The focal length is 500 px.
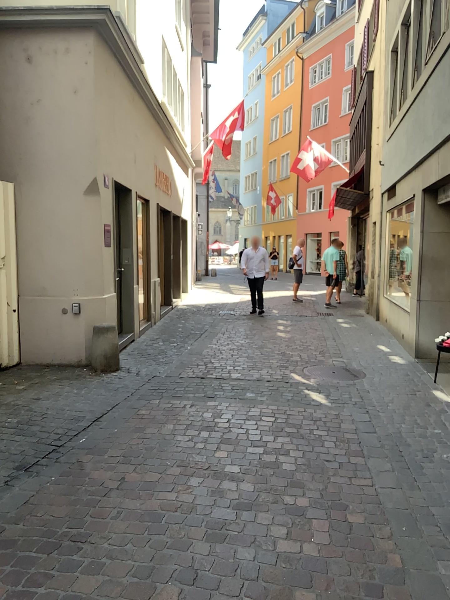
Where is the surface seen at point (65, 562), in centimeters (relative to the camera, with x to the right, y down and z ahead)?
(-72, 118, 226)

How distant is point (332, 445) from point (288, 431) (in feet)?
1.31

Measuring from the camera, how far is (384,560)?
2330 mm

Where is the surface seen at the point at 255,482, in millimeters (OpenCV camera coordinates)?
(179, 1118, 3049)

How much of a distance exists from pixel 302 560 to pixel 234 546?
0.32 meters

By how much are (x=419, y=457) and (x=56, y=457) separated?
8.23ft

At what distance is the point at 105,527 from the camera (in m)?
2.54

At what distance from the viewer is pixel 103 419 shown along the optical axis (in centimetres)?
417

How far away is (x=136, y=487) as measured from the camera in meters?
2.97

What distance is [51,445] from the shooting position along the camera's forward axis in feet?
11.9

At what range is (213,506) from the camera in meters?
2.75

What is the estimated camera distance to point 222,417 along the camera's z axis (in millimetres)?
4266

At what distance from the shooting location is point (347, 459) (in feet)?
11.3

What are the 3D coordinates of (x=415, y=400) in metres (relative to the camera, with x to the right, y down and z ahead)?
(1.79, 0.97, 4.78)

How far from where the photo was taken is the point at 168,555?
231 cm
